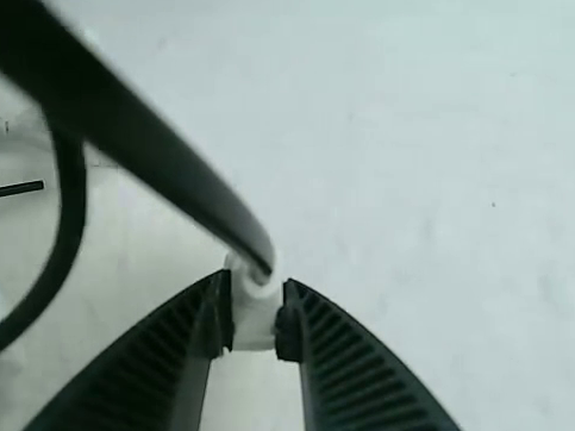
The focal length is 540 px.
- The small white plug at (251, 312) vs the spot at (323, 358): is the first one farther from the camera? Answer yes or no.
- Yes.
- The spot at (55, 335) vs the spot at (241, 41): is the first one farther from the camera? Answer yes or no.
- No.
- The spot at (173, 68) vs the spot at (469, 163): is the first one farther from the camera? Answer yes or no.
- Yes.
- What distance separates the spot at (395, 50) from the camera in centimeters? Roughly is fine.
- 25 cm.
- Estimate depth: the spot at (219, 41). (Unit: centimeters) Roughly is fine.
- 26 cm.
